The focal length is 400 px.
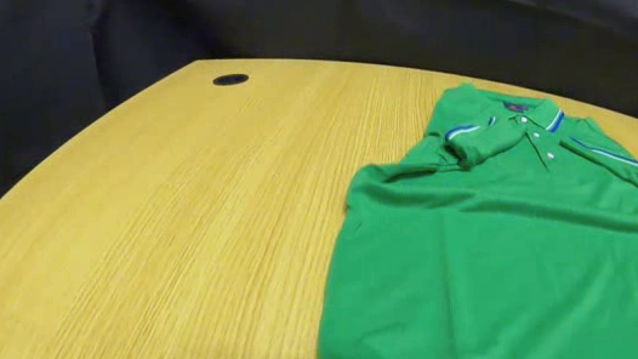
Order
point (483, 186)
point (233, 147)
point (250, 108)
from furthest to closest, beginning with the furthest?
point (250, 108)
point (233, 147)
point (483, 186)

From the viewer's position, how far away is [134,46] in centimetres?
69.1

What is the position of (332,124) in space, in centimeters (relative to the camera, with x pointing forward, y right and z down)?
(41.2, 1.3, -6.7)

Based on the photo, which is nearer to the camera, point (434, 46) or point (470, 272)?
point (470, 272)

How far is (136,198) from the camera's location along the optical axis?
0.979 ft

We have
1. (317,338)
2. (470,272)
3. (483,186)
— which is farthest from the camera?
(483,186)

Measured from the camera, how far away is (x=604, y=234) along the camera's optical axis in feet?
0.787

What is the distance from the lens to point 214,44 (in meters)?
0.688

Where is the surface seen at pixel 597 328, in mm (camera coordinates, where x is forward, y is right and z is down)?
(166, 161, 92)

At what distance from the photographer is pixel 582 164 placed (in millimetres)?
338

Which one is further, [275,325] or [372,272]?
[372,272]

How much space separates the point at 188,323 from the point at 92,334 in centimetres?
6.5

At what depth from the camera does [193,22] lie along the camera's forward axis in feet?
2.156

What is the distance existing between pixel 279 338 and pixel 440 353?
8.3 cm

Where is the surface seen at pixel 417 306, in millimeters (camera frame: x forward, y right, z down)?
(195, 53, 78)

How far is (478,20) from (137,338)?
64.4cm

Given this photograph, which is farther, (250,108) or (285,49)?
(285,49)

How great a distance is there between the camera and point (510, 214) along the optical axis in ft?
0.864

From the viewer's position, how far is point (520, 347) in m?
0.162

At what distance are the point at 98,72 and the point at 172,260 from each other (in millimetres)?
660

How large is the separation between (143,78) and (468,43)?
2.052 ft

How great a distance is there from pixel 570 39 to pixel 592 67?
0.076 metres

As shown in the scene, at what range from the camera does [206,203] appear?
0.946ft
